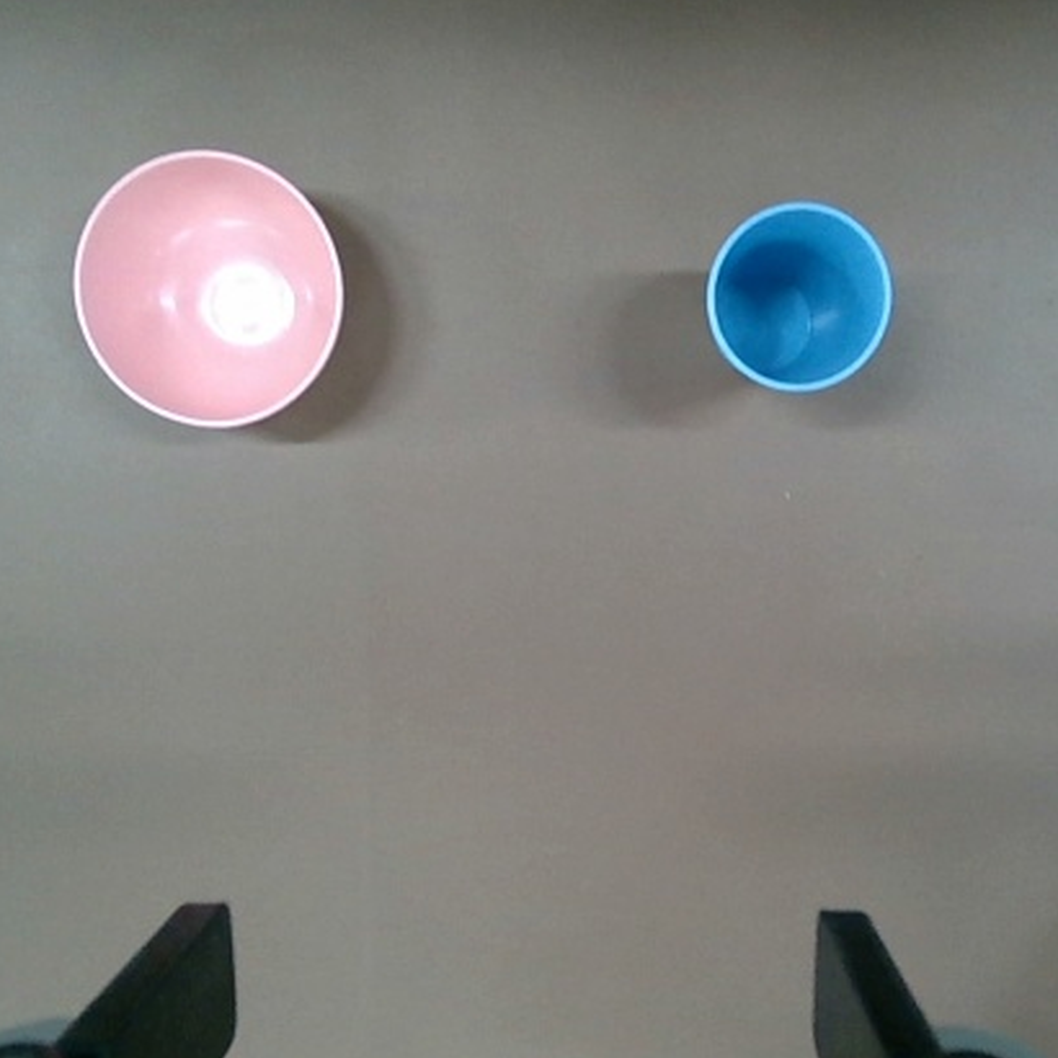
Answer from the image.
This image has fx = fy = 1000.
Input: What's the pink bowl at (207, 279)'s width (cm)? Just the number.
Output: 13.6
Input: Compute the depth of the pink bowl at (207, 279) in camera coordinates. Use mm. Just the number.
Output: 539
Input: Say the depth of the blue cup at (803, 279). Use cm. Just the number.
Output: 51.9
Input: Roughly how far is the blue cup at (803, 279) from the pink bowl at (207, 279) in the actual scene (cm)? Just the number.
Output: 31.9
